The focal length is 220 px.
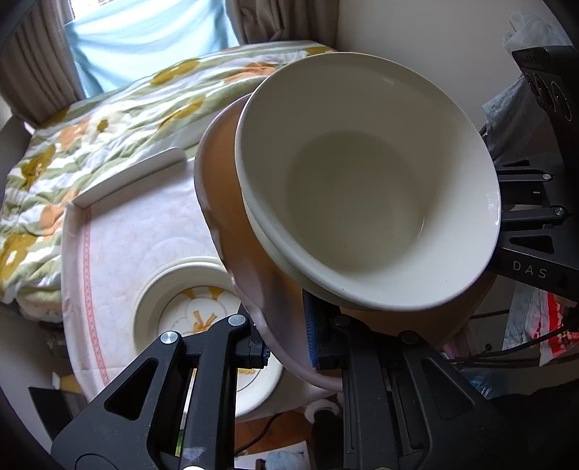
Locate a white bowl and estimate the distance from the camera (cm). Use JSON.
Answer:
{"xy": [366, 188], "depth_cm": 12.5}

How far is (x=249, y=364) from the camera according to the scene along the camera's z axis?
2.69 inches

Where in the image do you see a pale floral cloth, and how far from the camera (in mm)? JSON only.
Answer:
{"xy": [144, 231], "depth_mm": 287}

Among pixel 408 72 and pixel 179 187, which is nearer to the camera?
pixel 408 72

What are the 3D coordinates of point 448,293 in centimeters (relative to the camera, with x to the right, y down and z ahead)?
(5.6, 2.6, 6.2)

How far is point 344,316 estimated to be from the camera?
82mm

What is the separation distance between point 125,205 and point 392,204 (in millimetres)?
388

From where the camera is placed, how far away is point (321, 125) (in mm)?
119

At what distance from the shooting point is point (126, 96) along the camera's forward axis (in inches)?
27.88

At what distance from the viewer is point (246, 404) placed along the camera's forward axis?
0.537 ft

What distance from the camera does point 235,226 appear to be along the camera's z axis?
3.38 inches

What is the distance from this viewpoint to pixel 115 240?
278mm

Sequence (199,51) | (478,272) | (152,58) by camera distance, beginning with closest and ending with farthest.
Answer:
(478,272), (152,58), (199,51)

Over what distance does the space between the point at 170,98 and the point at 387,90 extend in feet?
3.037

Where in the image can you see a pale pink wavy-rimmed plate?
(231, 203)

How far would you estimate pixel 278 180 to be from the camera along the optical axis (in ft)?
0.354

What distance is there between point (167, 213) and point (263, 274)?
0.280 metres

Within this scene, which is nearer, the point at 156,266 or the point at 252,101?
the point at 252,101

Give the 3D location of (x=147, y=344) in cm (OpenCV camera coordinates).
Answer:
(-16.3, 14.2, 18.8)

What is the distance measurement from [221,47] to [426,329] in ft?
5.303
